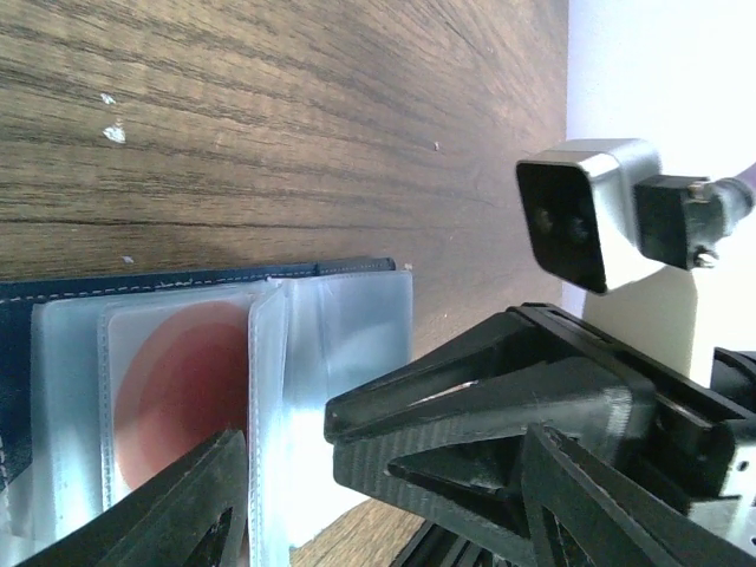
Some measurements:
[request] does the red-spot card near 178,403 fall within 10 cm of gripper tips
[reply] yep
